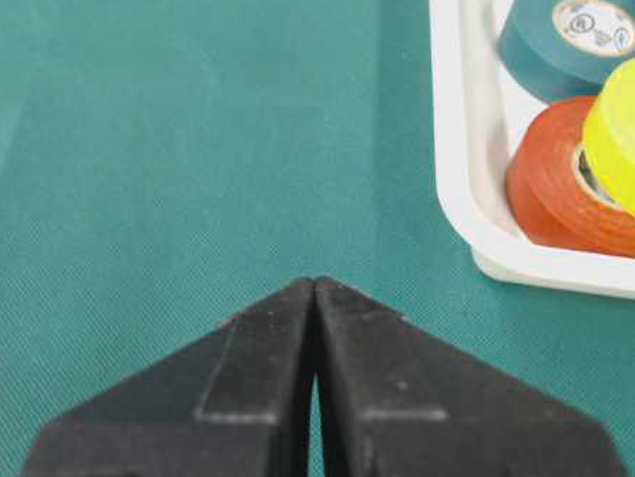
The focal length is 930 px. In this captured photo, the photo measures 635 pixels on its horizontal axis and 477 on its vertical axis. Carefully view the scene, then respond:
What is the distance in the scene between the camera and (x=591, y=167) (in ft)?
0.93

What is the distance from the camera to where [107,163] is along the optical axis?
1.022 feet

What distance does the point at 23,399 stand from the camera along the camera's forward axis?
0.832 ft

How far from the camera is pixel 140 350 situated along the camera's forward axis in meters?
0.27

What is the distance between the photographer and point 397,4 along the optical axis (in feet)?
1.26

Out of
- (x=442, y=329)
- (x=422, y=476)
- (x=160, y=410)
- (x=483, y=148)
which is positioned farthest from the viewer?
(x=483, y=148)

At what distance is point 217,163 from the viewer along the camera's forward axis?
318 mm

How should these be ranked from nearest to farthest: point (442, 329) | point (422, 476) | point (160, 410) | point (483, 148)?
point (422, 476), point (160, 410), point (442, 329), point (483, 148)

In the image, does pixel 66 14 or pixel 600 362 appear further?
pixel 66 14

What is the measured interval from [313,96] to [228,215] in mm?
67

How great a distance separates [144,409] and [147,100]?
25.0 cm

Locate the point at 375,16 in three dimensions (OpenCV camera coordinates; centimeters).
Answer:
(2.3, -8.9, 37.7)

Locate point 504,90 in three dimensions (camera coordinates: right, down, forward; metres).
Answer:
(0.072, -0.057, 0.359)

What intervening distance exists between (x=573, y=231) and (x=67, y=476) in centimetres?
23.3

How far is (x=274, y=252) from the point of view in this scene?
0.30m

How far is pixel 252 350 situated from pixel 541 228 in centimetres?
21.1

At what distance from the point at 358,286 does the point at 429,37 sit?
12.9cm

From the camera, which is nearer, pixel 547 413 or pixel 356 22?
pixel 547 413

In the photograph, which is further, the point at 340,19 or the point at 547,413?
the point at 340,19

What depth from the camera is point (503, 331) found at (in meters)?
0.29

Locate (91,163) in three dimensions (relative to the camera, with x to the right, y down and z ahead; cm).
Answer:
(-7.6, -2.5, 31.1)

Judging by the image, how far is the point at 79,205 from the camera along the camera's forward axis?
299 mm

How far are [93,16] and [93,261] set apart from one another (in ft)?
0.39
